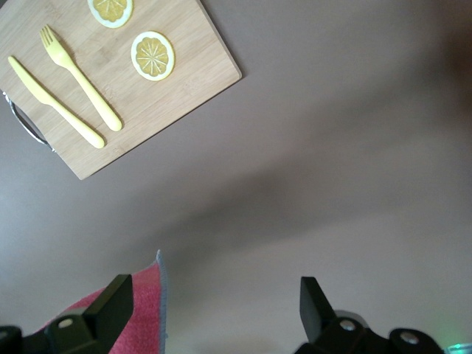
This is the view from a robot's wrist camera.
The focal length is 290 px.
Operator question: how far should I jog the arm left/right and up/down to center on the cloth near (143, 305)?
Just 2.5 in left and 1.8 in down.
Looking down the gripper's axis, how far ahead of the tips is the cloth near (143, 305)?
About 2.1 in along the axis.
